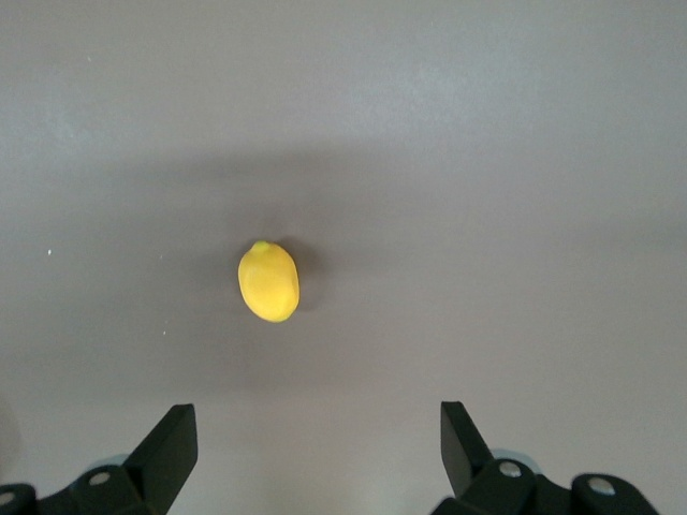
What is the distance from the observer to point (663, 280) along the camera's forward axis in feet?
1.561

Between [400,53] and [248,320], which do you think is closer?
[400,53]

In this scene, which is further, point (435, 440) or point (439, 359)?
point (435, 440)

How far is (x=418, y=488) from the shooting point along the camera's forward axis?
0.577 m

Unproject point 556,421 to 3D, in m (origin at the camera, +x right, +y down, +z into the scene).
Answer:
(0.274, 0.211, 0.537)

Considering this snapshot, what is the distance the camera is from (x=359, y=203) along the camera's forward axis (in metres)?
0.458

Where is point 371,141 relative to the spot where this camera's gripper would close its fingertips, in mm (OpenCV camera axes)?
(38, -184, 274)

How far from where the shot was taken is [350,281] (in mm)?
486

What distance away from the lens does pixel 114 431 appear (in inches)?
22.01

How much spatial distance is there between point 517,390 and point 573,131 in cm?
31.5

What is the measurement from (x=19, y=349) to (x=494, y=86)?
2.115 feet

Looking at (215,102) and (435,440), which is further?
(435,440)

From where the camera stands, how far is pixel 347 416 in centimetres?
54.3

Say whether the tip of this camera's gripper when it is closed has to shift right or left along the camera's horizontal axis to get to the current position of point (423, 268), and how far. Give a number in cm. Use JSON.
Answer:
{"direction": "right", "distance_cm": 10.0}

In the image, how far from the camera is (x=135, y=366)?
0.527 m

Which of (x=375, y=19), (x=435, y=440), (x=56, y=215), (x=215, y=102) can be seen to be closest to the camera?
(x=375, y=19)

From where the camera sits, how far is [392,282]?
485mm

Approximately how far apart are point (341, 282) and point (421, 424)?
224 millimetres

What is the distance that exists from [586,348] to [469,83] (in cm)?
34.5

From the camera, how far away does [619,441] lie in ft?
1.785

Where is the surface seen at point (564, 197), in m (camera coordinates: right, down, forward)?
(0.238, -0.067, 0.450)

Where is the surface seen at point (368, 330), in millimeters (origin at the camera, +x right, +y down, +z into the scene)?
(27, 87, 504)

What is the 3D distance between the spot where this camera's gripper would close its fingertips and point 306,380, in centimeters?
37.8

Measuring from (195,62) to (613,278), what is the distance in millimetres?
515

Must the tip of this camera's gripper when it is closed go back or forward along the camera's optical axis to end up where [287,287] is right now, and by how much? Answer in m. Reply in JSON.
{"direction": "forward", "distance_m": 0.273}

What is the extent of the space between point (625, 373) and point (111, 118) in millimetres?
670

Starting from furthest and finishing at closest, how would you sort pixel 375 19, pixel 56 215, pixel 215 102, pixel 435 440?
1. pixel 435 440
2. pixel 56 215
3. pixel 215 102
4. pixel 375 19
